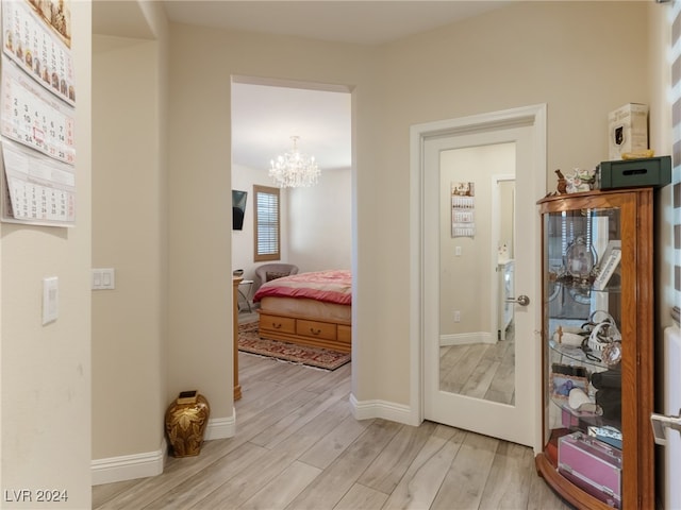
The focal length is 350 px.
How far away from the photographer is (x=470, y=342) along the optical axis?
8.11ft

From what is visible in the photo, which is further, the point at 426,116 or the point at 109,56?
the point at 426,116

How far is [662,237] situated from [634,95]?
0.82 m

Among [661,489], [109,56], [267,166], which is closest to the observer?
[661,489]

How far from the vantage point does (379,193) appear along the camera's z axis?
2627mm

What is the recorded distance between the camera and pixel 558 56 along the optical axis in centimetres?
204

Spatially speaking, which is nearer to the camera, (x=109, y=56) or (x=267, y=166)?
(x=109, y=56)

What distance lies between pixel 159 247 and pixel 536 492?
246cm

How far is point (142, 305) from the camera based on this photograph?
1.99m

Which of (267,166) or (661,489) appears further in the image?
(267,166)

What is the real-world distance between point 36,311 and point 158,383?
51.8 inches

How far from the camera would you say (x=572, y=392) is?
188cm

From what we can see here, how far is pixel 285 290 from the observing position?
4691 mm

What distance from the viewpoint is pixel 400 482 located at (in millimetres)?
1942

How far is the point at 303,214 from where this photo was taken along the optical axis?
25.8 ft

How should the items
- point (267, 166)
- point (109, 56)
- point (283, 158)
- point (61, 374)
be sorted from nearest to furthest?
1. point (61, 374)
2. point (109, 56)
3. point (283, 158)
4. point (267, 166)

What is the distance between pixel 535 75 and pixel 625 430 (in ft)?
6.35

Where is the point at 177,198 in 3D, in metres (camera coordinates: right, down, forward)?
(-1.05, -0.37, 2.27)

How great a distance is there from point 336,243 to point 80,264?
6.47 m

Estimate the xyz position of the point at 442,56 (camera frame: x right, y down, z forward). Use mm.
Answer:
(693, -1353, 2395)

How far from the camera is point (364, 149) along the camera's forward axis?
259cm

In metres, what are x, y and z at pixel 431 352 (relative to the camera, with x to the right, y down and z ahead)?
(0.66, 0.70, 2.54)

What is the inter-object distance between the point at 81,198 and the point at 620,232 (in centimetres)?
213
